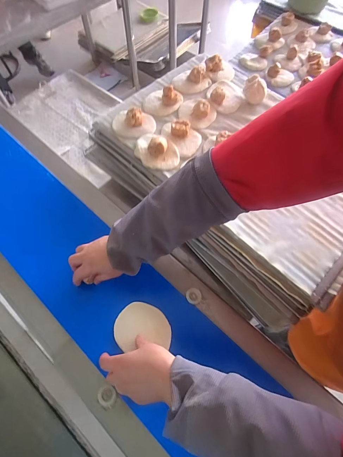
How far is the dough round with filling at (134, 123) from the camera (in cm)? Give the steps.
Edges: (111, 124), (156, 124)
Actual size ≈ 10.2 cm
Apparent size = 156 - 111 = 45 px
Focal length ≈ 260 px
Depth = focal length × actual size / apparent size = 260 × 10.2 / 45 = 58.9 cm
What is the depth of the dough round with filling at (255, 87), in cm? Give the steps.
Edges: (255, 74), (255, 105)
Actual size ≈ 7.5 cm
Apparent size = 105 - 74 = 31 px
Depth = focal length × actual size / apparent size = 260 × 7.5 / 31 = 62.9 cm
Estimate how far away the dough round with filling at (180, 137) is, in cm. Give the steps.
Edges: (166, 123), (193, 155)
Actual size ≈ 9.3 cm
Apparent size = √((193 - 166)² + (155 - 123)²) = 42 px
Depth = focal length × actual size / apparent size = 260 × 9.3 / 42 = 57.6 cm
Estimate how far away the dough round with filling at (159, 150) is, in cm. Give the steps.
Edges: (134, 152), (179, 152)
Actual size ≈ 9.6 cm
Apparent size = 179 - 134 = 45 px
Depth = focal length × actual size / apparent size = 260 × 9.6 / 45 = 55.5 cm
